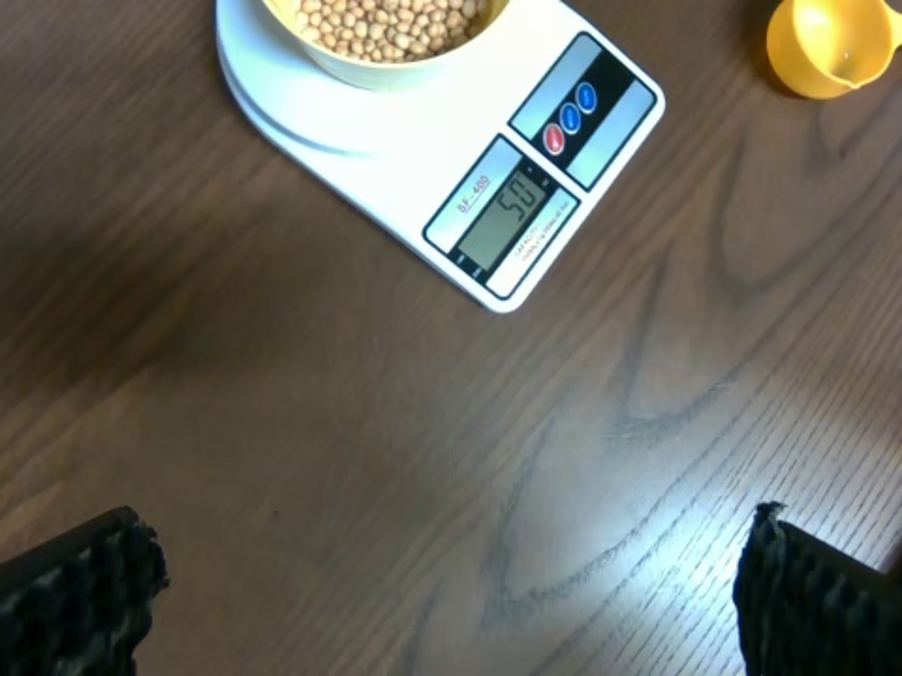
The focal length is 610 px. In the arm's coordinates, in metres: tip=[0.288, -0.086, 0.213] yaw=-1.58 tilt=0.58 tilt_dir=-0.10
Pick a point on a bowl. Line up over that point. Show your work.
Bowl: at (371, 76)
Going straight down, the gripper lands at: (428, 456)
Gap right in the picture ≈ -0.027 m
Gap up in the picture ≈ 0.163 m
Picture right, in the arm's axes = (cos(yaw), sin(yaw)) = (cos(-1.58), sin(-1.58)) = (-0.009, -1.000)
Picture up, in the arm's axes = (-sin(yaw), cos(yaw)) = (1.000, -0.009)
Move = gap right * picture right + gap up * picture up = -0.027 * (-0.009, -1.000) + 0.163 * (1.000, -0.009) = (0.163, 0.026) m
Goal = tip + move = (0.288, -0.086) + (0.163, 0.026) = (0.451, -0.060) m
Distance to move = sqrt(0.163^2 + 0.026^2) = 0.165 m
Lined up already (within 0.02 m)? 0.165 >= 0.02, so no
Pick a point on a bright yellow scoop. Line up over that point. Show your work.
Bright yellow scoop: at (835, 38)
Going straight down, the gripper lands at: (428, 456)
Gap right in the picture ≈ 0.224 m
Gap up in the picture ≈ 0.230 m
Picture right, in the arm's axes = (cos(yaw), sin(yaw)) = (cos(-1.58), sin(-1.58)) = (-0.009, -1.000)
Picture up, in the arm's axes = (-sin(yaw), cos(yaw)) = (1.000, -0.009)
Move = gap right * picture right + gap up * picture up = 0.224 * (-0.009, -1.000) + 0.230 * (1.000, -0.009) = (0.228, -0.226) m
Goal = tip + move = (0.288, -0.086) + (0.228, -0.226) = (0.516, -0.312) m
Distance to move = sqrt(0.228^2 + (-0.226)^2) = 0.321 m
Lined up already (within 0.02 m)? 0.321 >= 0.02, so no
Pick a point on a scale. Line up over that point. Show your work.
Scale: at (476, 158)
Going straight down, the gripper lands at: (428, 456)
Gap right in the picture ≈ 0.022 m
Gap up in the picture ≈ 0.149 m
Picture right, in the arm's axes = (cos(yaw), sin(yaw)) = (cos(-1.58), sin(-1.58)) = (-0.009, -1.000)
Picture up, in the arm's axes = (-sin(yaw), cos(yaw)) = (1.000, -0.009)
Move = gap right * picture right + gap up * picture up = 0.022 * (-0.009, -1.000) + 0.149 * (1.000, -0.009) = (0.149, -0.023) m
Goal = tip + move = (0.288, -0.086) + (0.149, -0.023) = (0.437, -0.109) m
Distance to move = sqrt(0.149^2 + (-0.023)^2) = 0.151 m
Lined up already (within 0.02 m)? 0.151 >= 0.02, so no
